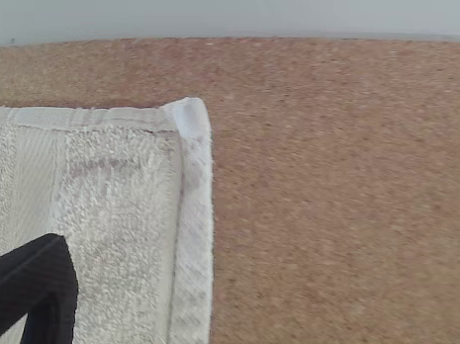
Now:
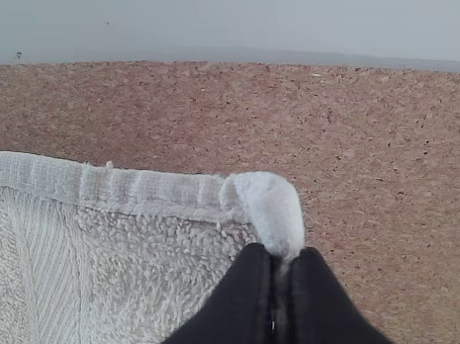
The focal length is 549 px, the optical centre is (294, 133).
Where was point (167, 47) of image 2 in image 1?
[114, 30]
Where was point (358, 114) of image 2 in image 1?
[237, 69]
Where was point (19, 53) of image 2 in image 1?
[13, 39]
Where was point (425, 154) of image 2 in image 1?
[287, 96]
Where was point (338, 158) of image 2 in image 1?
[222, 100]
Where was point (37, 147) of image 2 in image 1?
[20, 102]
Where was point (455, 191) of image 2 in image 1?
[311, 123]
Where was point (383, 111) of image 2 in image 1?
[255, 66]
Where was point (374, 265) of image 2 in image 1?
[246, 180]
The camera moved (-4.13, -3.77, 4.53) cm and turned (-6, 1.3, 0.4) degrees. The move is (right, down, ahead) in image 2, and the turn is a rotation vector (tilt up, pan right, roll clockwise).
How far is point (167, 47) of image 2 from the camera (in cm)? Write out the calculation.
In image 1: (114, 30)
Lens distortion: too large to triangulate
Estimated depth: about 15.9 cm
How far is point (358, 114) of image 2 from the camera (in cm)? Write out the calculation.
In image 1: (237, 69)
Lens distortion: small
With the camera's turn undone = (237, 69) rotated by (6, -1.3, -0.4) degrees = (223, 10)
Shift in x = 223 - 358 = -135 px
Pixels from centre = 223 - 294 = -71 px
Depth = (focal length * move right - pixels from centre * move ahead) / shift = (549 * (-4.13) - (-71) * 4.53) / (-135) = (-2267.37 - (-321.63)) / (-135) = -1945.74 / (-135) = 14.4 cm
